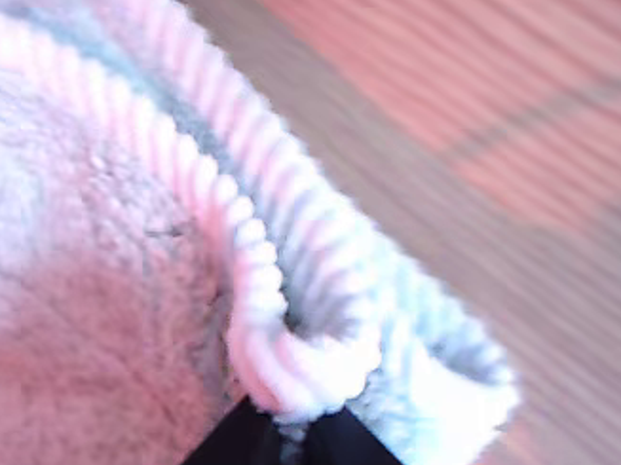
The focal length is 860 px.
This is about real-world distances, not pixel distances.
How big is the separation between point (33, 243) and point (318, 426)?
90 millimetres

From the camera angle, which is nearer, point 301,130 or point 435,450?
point 435,450

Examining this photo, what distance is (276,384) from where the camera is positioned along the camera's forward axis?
0.12 metres

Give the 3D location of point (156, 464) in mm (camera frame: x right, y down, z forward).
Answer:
(-30, 45, 167)

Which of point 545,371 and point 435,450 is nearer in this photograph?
point 435,450

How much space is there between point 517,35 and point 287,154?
1.99 inches

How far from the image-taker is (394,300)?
15.1 centimetres

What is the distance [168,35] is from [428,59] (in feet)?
0.17

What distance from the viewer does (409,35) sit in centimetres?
17.2

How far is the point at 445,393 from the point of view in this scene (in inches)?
5.51

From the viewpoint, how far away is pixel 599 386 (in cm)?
17.2

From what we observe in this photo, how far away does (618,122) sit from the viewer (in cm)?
16.3

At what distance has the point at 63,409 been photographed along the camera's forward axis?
0.18m

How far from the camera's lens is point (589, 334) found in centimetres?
17.1

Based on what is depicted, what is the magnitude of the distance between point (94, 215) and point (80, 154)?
13 mm

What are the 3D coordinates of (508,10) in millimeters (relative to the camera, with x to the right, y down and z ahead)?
(38, -42, 166)

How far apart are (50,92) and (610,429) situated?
131mm

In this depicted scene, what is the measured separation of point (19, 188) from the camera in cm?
17.7

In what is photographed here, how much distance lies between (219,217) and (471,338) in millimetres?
50

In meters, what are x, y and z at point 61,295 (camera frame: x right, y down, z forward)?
(-0.051, 0.013, 0.174)

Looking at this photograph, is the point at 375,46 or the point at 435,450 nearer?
the point at 435,450
